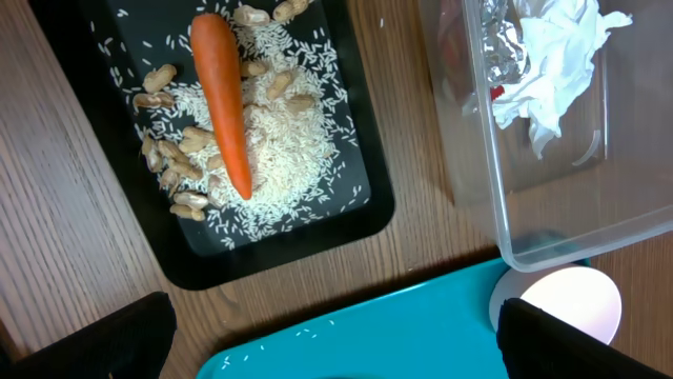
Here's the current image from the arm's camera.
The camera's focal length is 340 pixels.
The forward offset of the black tray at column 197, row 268 from the gripper's fingertips along the gripper's pointing direction is 16 centimeters.
The planar move that aligns the end effector with the carrot is 8 centimeters left and 6 centimeters up.
To bring the tool in line with the black tray, nudge it left.
